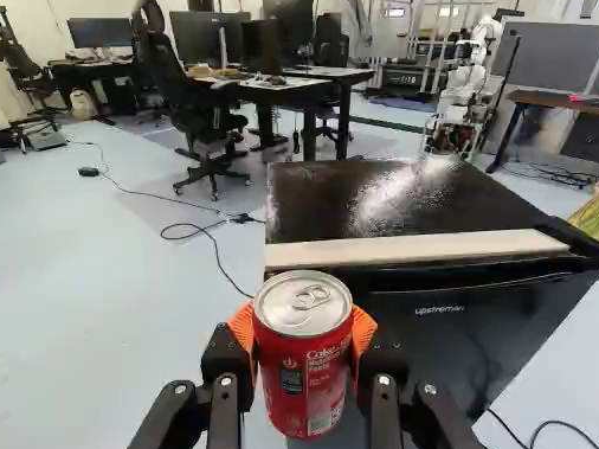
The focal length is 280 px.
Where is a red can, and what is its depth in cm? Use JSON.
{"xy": [304, 306], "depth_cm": 16.9}
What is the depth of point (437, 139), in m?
2.806
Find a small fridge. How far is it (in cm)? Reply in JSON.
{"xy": [490, 274], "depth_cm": 39.1}
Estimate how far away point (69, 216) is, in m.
2.076
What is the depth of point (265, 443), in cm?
91.3
